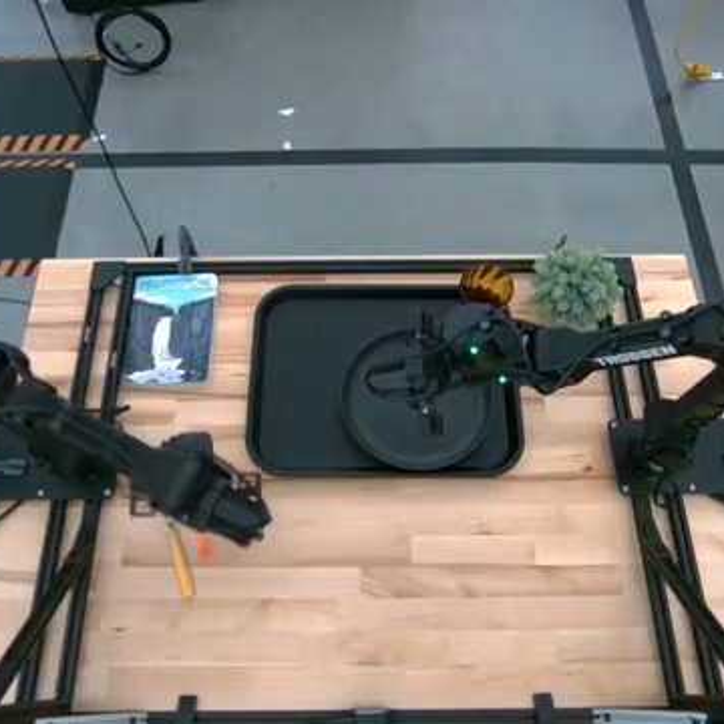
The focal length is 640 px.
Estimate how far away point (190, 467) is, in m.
0.732
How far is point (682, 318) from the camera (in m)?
0.706
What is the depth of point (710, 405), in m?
0.807
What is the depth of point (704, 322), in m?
0.688
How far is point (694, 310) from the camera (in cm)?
69.9
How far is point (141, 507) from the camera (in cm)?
88.5
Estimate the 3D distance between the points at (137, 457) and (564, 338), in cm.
52.4
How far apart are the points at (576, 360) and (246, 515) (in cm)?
44.0
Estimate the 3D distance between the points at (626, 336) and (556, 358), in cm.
8.5
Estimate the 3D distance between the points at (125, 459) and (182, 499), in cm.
7.7
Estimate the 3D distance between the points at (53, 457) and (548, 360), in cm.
67.3
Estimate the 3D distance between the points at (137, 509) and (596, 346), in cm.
64.0
